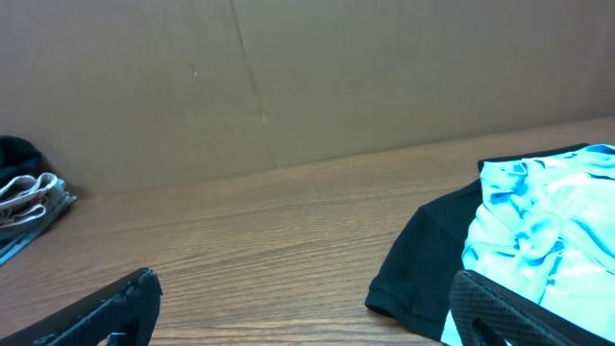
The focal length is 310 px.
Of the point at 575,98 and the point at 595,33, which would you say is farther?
the point at 575,98

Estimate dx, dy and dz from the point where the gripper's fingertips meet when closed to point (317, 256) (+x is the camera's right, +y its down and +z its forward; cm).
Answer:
(1.6, 6.9, 28.9)

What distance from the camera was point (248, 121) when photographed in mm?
604

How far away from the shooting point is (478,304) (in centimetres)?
8.1

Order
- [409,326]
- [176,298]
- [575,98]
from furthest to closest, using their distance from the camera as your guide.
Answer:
[575,98] > [176,298] > [409,326]

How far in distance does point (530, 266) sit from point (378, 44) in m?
0.399

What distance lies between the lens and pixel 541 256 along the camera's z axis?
0.268 meters

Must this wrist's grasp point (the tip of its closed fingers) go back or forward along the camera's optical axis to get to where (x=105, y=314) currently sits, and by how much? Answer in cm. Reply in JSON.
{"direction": "back", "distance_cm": 2.5}

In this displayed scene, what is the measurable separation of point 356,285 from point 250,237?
0.590 ft

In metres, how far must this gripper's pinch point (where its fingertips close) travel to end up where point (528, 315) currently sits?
0.056

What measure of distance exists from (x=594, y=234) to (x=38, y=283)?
69.6 cm

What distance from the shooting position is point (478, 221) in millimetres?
356

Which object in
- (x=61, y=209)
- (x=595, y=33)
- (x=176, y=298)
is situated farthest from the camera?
(x=61, y=209)

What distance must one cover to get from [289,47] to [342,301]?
412 mm

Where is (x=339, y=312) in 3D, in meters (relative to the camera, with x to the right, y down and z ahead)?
(0.034, 0.138, 0.304)

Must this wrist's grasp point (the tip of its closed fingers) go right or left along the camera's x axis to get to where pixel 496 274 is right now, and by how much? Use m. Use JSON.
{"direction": "right", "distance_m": 0.171}

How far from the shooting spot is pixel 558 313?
0.233 m

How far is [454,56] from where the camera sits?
0.528m

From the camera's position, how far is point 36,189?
0.599 metres

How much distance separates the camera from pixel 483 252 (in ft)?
0.979

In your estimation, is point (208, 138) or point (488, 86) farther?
point (208, 138)

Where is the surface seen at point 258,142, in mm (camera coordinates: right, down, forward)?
(-93, -58, 625)

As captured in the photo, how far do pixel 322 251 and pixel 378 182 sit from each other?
17.9 cm

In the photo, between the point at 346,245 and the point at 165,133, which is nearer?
the point at 346,245

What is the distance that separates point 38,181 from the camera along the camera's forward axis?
0.617 m

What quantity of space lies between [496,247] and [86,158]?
2.480 ft

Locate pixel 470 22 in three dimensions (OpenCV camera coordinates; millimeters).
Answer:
(269, -242, 502)
